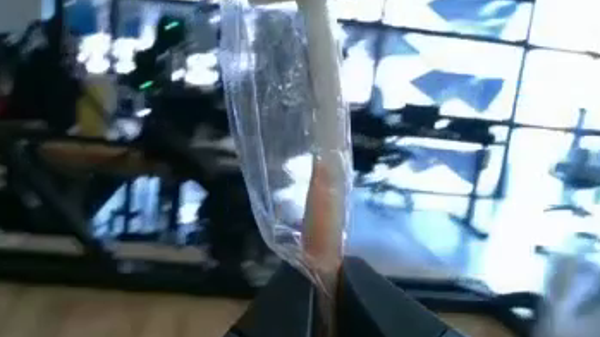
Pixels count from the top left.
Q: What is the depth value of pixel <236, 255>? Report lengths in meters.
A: 0.713
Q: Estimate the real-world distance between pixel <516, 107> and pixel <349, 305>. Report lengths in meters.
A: 4.840
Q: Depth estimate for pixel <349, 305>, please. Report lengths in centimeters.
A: 8.6
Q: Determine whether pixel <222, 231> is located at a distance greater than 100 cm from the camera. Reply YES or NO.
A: NO
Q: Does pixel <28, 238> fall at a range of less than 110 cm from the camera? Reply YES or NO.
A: YES
